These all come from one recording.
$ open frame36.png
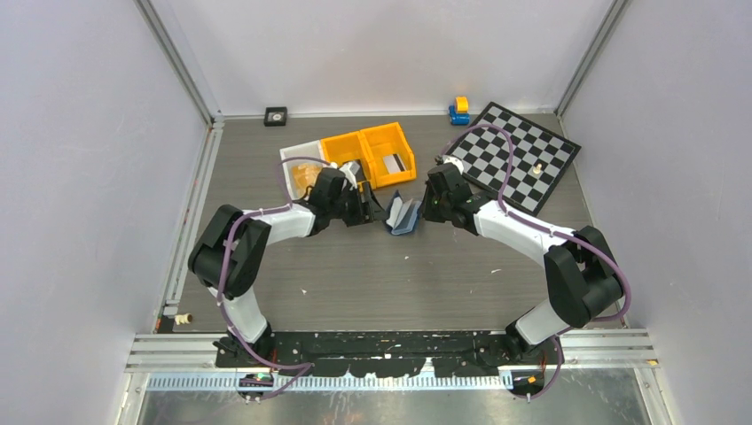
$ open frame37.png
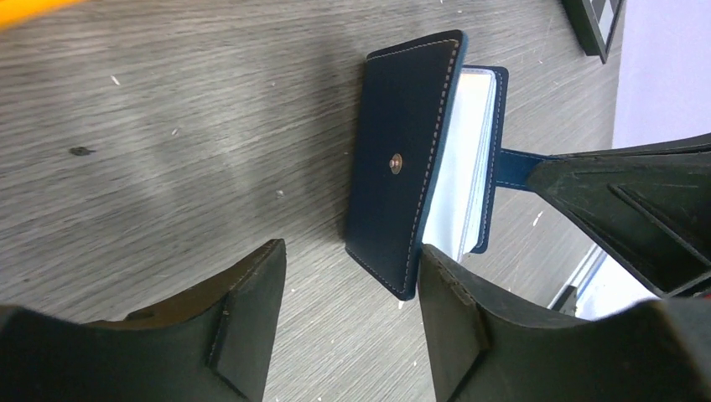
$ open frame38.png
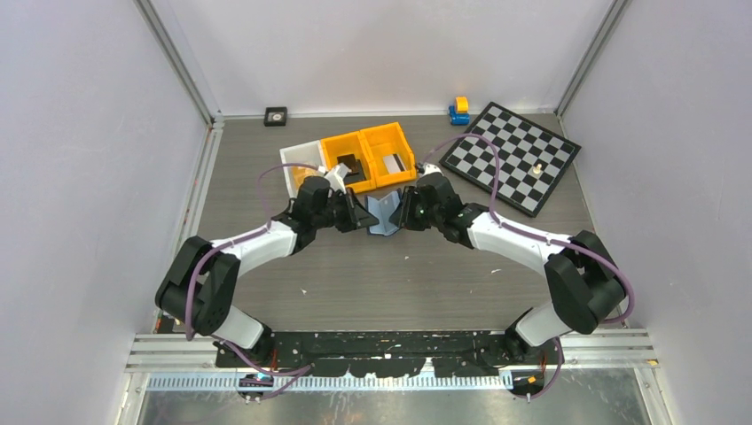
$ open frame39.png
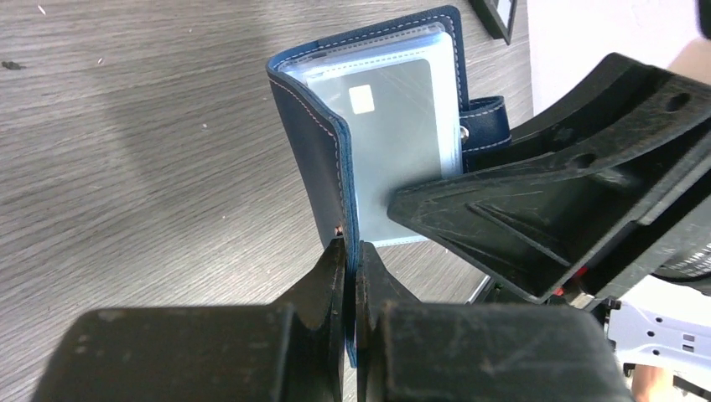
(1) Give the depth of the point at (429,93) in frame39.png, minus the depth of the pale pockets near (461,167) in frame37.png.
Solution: -1.2 inches
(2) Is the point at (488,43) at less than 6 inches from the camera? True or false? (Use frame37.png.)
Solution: false
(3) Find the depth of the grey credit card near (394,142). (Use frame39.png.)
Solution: 5.9 inches
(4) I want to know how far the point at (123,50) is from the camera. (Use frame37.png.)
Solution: 4.8 inches
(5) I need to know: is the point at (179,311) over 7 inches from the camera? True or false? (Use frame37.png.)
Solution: false
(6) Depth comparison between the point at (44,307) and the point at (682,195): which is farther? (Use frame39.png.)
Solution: the point at (44,307)
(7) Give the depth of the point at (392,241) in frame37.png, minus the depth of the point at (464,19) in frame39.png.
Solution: -10.1 inches
